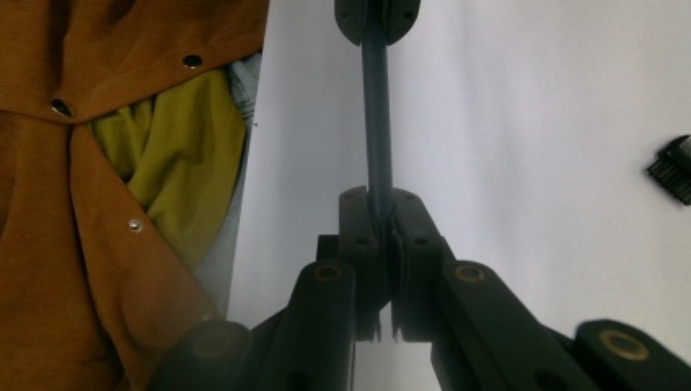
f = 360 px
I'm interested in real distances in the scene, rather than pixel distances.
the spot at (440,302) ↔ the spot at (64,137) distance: 26 cm.
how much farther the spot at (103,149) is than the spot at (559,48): 6 cm.
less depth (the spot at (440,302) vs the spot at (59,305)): The spot at (440,302).
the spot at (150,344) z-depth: 28 cm.
